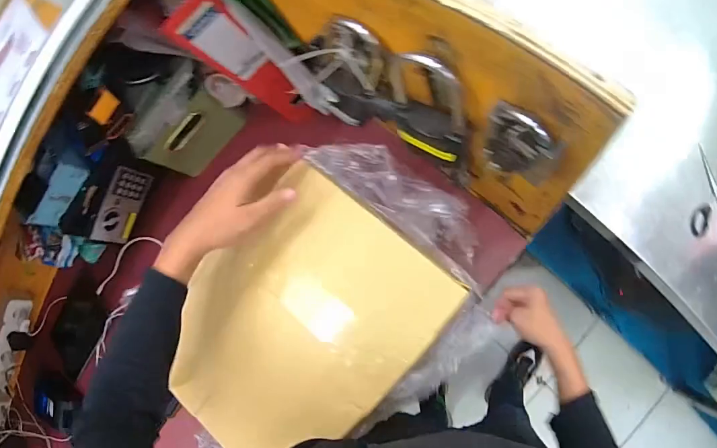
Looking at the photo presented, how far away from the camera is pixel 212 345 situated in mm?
472

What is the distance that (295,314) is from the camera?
444 mm

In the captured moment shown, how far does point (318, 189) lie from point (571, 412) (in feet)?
1.34

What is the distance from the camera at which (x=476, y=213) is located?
0.59m

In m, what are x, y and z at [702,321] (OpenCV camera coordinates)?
(0.491, 0.128, 0.425)

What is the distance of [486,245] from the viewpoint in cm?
58.2

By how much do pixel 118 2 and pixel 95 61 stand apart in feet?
1.22

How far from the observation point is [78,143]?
587mm

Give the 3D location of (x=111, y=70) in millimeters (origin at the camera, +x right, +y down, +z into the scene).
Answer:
(-421, -270, 585)

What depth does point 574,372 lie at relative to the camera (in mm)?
436

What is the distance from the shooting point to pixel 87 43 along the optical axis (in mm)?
297

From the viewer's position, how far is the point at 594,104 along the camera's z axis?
0.19 m

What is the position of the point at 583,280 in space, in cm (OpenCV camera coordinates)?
(66.8, 16.0, 109.4)

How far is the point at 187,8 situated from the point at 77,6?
136 millimetres

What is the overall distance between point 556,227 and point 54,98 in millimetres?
1202

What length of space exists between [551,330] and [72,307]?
3.372 ft

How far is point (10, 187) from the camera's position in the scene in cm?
31.1

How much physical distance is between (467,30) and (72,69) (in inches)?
13.47
